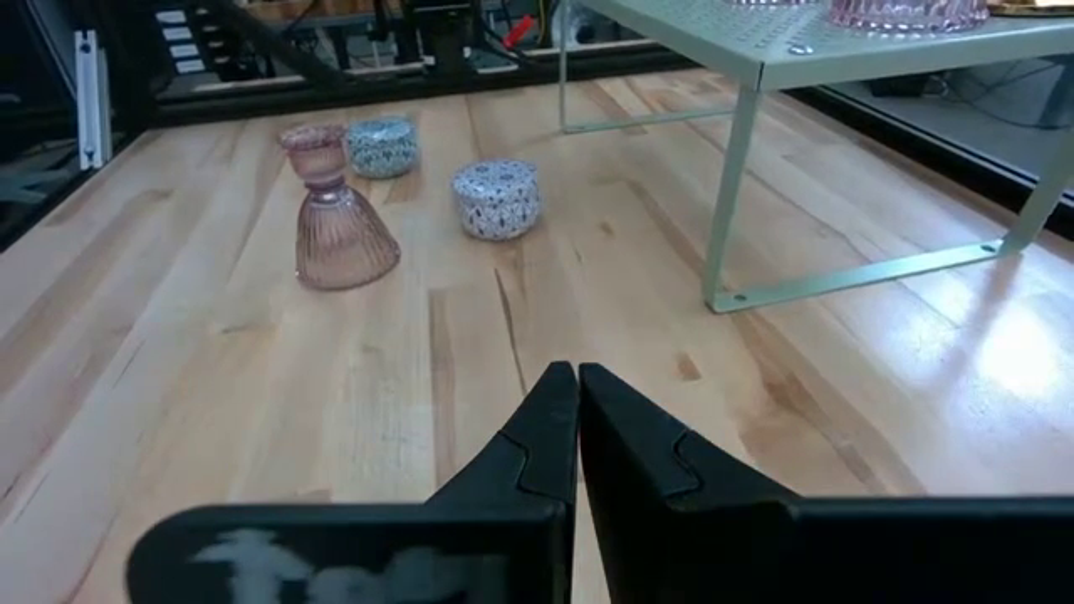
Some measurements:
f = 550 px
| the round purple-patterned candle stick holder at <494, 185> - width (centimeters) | 5.7 |
